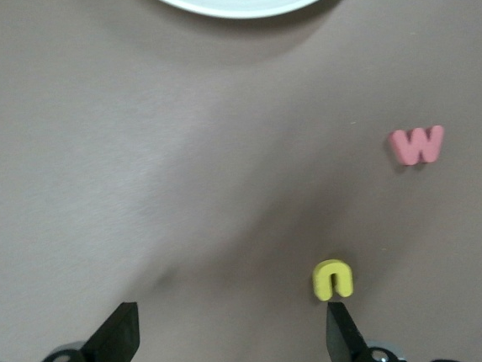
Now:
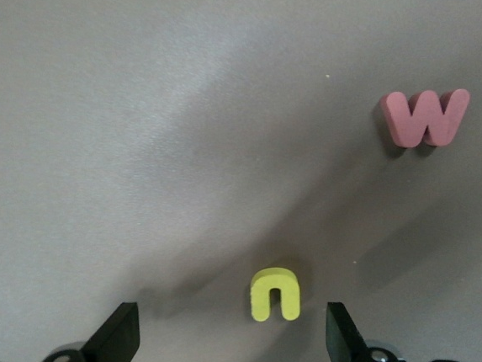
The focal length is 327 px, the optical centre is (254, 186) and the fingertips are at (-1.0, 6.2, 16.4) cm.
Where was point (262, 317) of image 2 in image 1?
[326, 296]
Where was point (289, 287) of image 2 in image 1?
[343, 272]
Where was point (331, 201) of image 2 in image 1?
[363, 206]
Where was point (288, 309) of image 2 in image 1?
[344, 288]
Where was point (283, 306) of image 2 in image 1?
[339, 286]
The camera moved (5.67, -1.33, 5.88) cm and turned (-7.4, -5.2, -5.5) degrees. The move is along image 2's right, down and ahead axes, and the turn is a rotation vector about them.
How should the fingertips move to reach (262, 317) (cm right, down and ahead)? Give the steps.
Same point in image 1: (326, 296)
Lens distortion: small
Without the rotation = (326, 296) rotated by (7.4, 5.2, 5.5) degrees = (346, 260)
Shift in x = 346 - 262 = 84 px
Pixels from centre = 346 - 254 = 92 px
Depth = (focal length * move right - pixels from centre * move ahead) / shift = (327 * 5.67 - 92 * 5.88) / 84 = (1854.09 - 540.96) / 84 = 1313.13 / 84 = 15.6 cm
Right of the camera = (x - centre x) * depth / focal length = (262 - 254) * 15.6 / 327 = 0.4 cm
Down from the camera = (y - centre y) * depth / focal length = (317 - 186) * 15.6 / 327 = 6.2 cm
From the fingertips = (right, down, depth) - fingertips = (0.4, 6.2, 15.6) - (-1.0, 6.2, 16.4) = (1.4, 0.0, -0.8) cm
Is that point where the fingertips would close? yes
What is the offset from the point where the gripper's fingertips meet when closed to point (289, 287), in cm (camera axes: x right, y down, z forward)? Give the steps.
Same point in image 1: (343, 272)
Lens distortion: small
Without the rotation = (343, 272) rotated by (7.4, 5.2, 5.5) degrees = (366, 239)
Shift in x = 366 - 289 = 77 px
Pixels from centre = 366 - 254 = 112 px
Depth = (focal length * move right - pixels from centre * move ahead) / shift = (327 * 5.67 - 112 * 5.88) / 77 = (1854.09 - 658.56) / 77 = 1195.53 / 77 = 15.5 cm
Right of the camera = (x - centre x) * depth / focal length = (289 - 254) * 15.5 / 327 = 1.7 cm
Down from the camera = (y - centre y) * depth / focal length = (287 - 186) * 15.5 / 327 = 4.8 cm
From the fingertips = (right, down, depth) - fingertips = (1.7, 4.8, 15.5) - (-1.0, 6.2, 16.4) = (2.7, -1.4, -0.9) cm
Is that point where the fingertips would close? maybe
